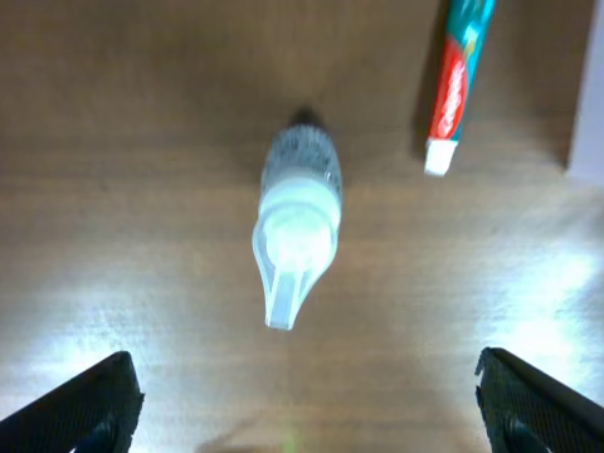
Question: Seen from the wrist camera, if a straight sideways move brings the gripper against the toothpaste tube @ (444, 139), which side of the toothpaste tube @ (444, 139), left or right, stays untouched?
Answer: Right

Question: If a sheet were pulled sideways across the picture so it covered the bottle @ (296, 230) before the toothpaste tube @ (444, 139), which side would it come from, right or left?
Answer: Left

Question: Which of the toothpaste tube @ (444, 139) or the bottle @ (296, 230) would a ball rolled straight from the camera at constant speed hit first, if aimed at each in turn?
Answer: The bottle

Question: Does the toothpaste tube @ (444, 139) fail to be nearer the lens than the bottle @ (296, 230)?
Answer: Yes

